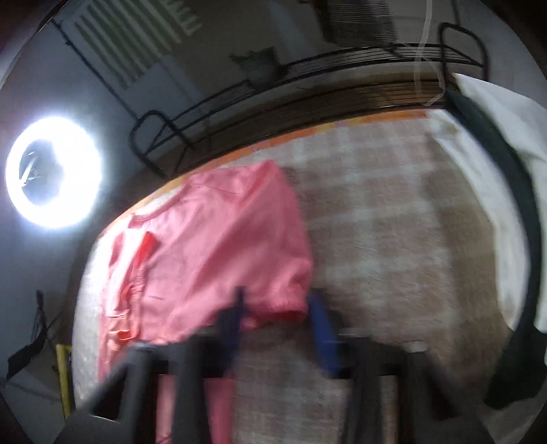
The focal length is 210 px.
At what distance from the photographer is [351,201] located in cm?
15.2

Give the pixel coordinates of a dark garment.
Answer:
(506, 171)

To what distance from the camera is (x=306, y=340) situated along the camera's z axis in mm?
119

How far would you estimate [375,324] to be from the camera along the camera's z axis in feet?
0.349

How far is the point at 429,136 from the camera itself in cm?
14.6

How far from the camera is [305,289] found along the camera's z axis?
12.1 cm

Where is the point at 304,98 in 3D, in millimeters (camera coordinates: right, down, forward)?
(152, -693, 872)

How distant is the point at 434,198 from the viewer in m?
0.123

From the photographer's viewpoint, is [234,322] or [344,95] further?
[344,95]

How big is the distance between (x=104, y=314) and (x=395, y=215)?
1.191 feet

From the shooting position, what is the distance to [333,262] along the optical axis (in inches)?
5.36

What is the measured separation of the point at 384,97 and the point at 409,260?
939mm

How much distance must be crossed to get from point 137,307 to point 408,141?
0.323 m

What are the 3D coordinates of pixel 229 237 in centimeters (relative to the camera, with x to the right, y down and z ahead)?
(-3.2, 0.0, 14.8)

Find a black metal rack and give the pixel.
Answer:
[323,71]

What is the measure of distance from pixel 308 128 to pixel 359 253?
0.162 m

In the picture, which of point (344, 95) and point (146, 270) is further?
point (344, 95)

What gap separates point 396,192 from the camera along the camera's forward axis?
140 mm

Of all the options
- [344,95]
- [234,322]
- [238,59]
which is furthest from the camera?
[344,95]
